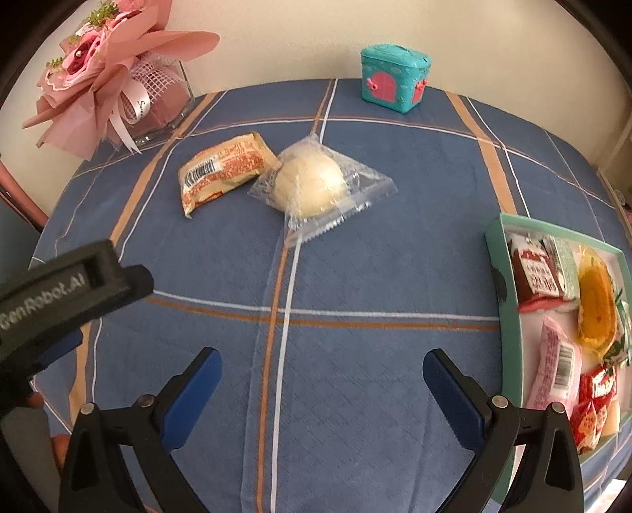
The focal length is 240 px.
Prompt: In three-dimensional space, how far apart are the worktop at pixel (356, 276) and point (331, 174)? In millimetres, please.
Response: 73 millimetres

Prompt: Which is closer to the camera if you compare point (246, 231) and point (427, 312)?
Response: point (427, 312)

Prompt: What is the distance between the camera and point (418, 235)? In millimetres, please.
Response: 178 millimetres

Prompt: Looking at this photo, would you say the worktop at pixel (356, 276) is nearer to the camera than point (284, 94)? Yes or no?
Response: yes

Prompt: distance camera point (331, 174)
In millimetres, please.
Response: 154 millimetres

